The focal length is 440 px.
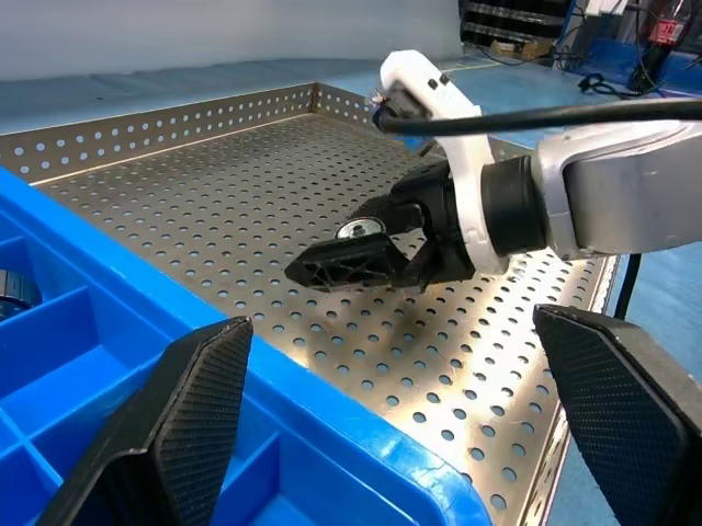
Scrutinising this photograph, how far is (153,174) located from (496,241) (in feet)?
0.984

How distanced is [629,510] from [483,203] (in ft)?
0.488

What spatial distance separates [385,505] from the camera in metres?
0.124

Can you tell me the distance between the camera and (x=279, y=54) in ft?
2.589

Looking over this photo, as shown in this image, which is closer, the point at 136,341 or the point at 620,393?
the point at 620,393

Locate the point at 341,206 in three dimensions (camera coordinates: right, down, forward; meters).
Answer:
(-0.008, -0.052, 0.366)

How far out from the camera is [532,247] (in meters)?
0.204

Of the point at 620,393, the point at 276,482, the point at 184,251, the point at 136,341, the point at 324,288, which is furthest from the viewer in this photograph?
the point at 184,251

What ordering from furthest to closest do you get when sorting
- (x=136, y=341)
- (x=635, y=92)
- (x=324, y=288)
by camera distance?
(x=635, y=92) → (x=324, y=288) → (x=136, y=341)

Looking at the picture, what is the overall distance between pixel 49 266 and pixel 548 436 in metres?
0.256

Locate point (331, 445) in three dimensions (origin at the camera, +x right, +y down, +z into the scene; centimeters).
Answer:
(-0.6, 5.4, 13.0)

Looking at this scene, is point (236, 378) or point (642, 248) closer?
point (236, 378)

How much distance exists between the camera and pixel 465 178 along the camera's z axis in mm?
200

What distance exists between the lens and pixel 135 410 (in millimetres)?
66

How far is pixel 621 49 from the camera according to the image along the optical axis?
3.877 ft

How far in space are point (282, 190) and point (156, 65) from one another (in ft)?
1.404

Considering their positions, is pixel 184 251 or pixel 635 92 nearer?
pixel 184 251

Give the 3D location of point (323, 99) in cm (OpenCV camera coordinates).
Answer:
(-3.7, -22.5, 56.8)

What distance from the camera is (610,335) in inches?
3.06

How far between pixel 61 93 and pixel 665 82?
1.366 metres

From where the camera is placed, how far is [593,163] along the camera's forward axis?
0.165 meters

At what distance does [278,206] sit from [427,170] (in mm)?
156

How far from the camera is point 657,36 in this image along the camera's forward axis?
1.060 meters
